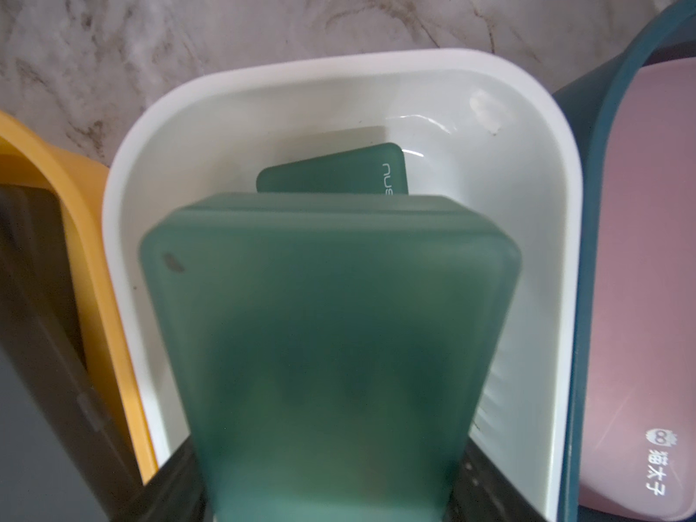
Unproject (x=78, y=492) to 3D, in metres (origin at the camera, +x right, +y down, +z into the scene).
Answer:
(-0.116, 0.093, 0.113)

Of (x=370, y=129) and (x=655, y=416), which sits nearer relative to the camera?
(x=370, y=129)

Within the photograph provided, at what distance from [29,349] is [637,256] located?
0.260 meters

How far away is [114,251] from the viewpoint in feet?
0.291

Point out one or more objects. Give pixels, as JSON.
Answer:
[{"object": "dark green pencil case", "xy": [329, 338]}]

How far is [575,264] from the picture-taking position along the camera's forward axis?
0.096m

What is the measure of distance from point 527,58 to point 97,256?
20.4 cm

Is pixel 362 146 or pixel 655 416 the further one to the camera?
pixel 655 416

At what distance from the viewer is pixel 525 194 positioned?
0.340ft

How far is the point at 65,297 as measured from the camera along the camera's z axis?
139mm

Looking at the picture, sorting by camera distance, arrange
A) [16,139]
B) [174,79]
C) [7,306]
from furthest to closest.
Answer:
[174,79]
[7,306]
[16,139]

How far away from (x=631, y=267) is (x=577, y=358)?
6.1 cm

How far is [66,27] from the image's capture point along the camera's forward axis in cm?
12.7

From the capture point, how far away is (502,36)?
15.3cm

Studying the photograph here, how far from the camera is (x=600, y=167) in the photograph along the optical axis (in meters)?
0.095

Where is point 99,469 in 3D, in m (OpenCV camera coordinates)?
(-0.113, 0.088, 0.121)

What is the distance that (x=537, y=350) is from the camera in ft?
0.363
